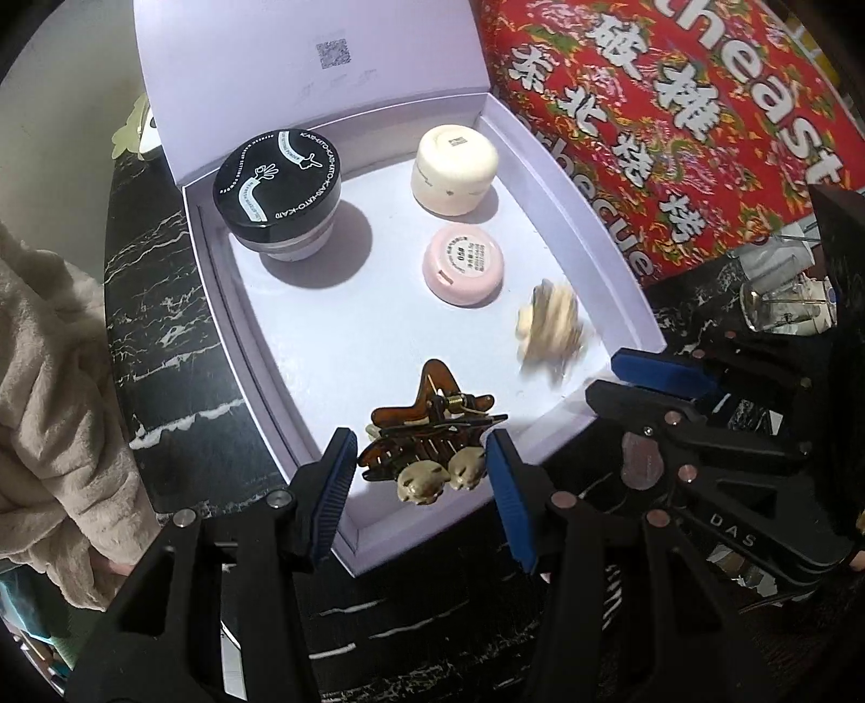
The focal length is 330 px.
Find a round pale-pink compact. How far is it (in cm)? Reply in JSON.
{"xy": [464, 264], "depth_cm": 19.1}
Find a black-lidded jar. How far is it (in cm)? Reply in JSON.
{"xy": [277, 186], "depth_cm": 13.4}
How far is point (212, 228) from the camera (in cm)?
17.8
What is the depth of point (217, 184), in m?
0.129
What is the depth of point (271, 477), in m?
0.171
